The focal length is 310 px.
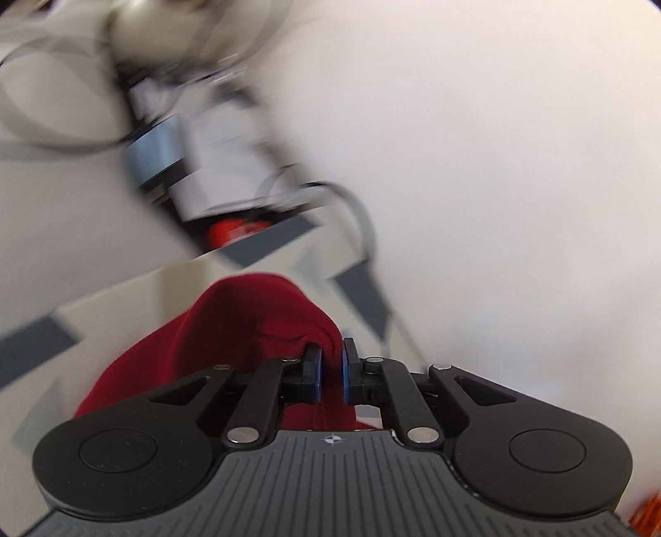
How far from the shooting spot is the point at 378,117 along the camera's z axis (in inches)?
12.80

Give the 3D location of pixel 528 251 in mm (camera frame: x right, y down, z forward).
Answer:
(236, -25, 315)

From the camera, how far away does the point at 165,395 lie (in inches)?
2.88

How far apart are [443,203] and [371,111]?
137mm

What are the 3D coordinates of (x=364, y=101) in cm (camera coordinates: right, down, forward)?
(3.8, -20.3, 32.3)

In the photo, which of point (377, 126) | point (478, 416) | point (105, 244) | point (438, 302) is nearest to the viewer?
point (478, 416)

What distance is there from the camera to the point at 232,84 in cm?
35.6

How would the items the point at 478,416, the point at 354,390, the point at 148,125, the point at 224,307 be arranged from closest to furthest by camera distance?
1. the point at 478,416
2. the point at 354,390
3. the point at 224,307
4. the point at 148,125

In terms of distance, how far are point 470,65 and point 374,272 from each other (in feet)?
0.978

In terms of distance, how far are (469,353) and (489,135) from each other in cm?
28.5

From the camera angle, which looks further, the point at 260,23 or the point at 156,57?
the point at 260,23

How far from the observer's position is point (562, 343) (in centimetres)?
33.0

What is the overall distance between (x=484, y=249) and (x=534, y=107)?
185 mm

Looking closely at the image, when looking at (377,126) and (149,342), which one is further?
(377,126)

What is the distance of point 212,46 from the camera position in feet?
1.143

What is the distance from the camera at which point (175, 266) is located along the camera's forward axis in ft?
0.713

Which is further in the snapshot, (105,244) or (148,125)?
(148,125)

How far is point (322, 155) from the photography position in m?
0.381

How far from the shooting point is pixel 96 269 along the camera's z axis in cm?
15.7

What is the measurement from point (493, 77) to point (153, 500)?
0.406 meters

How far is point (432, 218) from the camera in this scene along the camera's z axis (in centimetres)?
34.7

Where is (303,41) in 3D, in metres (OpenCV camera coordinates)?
(-0.039, -0.315, 0.331)

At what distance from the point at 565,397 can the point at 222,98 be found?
661mm
